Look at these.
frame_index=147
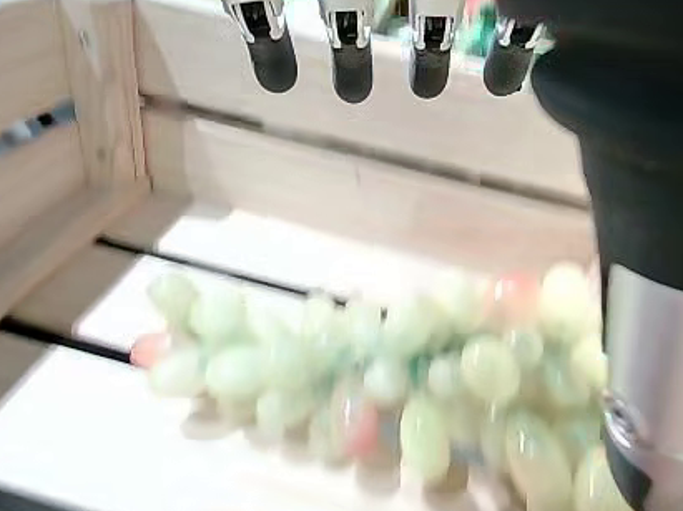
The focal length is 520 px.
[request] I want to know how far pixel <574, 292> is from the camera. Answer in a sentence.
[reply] It's 231 millimetres away.
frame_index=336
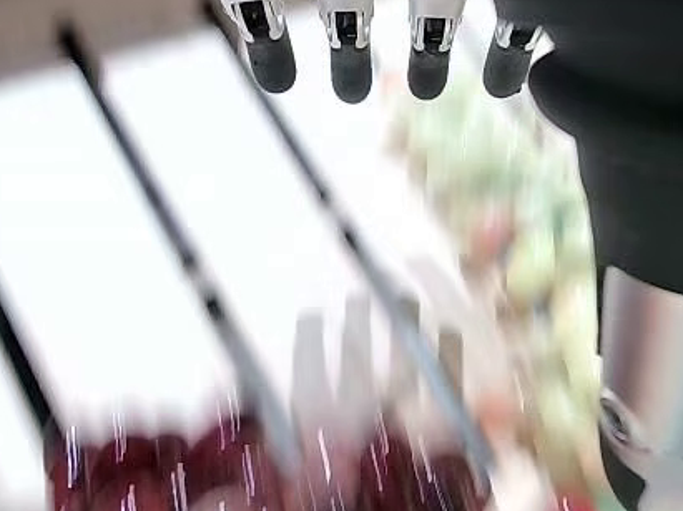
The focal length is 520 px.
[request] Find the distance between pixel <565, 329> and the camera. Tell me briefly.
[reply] Maybe 223 millimetres.
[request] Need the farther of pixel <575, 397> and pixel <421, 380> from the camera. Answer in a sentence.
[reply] It would be pixel <421, 380>.
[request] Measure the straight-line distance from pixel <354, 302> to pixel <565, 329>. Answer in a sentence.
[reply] It comes to 98 millimetres.
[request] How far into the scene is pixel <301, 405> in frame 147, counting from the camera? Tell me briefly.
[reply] About 233 millimetres.
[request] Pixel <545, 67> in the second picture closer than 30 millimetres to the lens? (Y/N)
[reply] N
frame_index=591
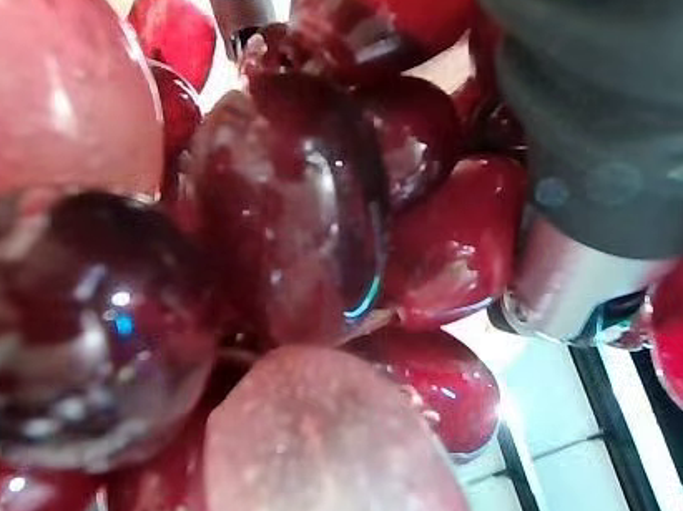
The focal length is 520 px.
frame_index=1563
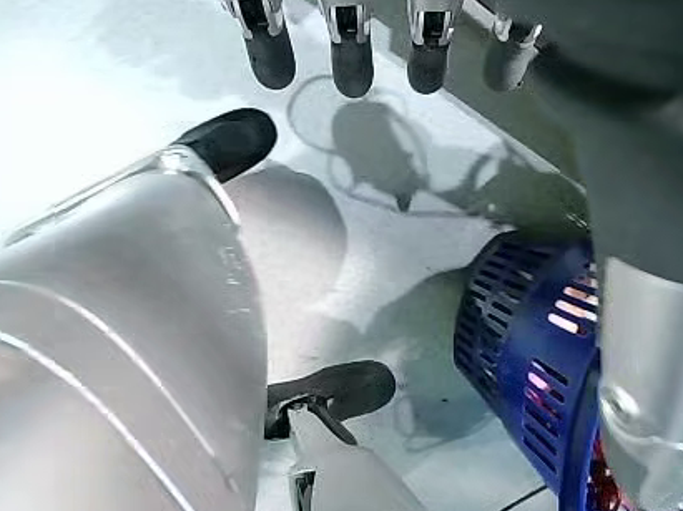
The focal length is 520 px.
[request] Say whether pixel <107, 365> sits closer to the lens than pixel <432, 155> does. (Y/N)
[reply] Y
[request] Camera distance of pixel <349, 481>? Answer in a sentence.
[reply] It's 438 millimetres away.
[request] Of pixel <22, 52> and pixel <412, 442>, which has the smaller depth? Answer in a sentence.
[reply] Pixel <22, 52> is closer to the camera.
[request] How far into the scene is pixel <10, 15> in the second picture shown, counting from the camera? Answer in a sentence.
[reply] It's roughly 260 millimetres from the lens.
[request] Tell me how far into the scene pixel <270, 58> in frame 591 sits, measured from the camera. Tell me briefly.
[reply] Maybe 80 millimetres.
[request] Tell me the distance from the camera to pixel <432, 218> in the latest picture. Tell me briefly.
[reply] Around 683 millimetres.
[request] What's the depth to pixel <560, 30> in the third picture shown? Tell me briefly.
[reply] Approximately 47 millimetres.
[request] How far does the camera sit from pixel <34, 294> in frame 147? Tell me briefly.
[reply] 294 millimetres or so.
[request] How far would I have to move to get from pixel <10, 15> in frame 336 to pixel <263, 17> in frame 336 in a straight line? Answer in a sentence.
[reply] I'd say 198 millimetres.
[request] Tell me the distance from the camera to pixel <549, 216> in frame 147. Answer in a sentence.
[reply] It's roughly 322 millimetres from the lens.
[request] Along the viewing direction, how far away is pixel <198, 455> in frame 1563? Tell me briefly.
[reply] Depth: 117 millimetres.
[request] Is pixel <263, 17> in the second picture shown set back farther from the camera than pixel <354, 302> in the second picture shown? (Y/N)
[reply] N
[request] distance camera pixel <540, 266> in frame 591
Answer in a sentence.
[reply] I'd say 70 millimetres.
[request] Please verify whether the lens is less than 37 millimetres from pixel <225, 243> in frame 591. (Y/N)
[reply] N
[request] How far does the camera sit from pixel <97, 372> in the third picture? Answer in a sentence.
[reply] It's roughly 55 millimetres from the lens.
